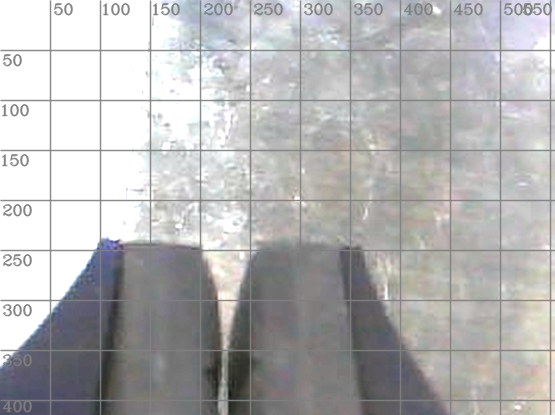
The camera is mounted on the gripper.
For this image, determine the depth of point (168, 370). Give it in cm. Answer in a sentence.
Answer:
Point (168, 370) sits about 9.7 cm away.
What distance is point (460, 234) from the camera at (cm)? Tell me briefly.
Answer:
27.1 cm or so.
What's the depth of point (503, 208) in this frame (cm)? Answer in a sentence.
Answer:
I'd say 27.6 cm.
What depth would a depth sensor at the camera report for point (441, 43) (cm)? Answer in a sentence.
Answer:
It's 30.1 cm away.
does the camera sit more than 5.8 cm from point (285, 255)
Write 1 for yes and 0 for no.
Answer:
1
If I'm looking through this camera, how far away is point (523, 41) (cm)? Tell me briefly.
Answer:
Estimated at 30.2 cm.
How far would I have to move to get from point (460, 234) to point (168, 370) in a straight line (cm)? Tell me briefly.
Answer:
~18.4 cm
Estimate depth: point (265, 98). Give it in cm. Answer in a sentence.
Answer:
The depth is 28.6 cm.
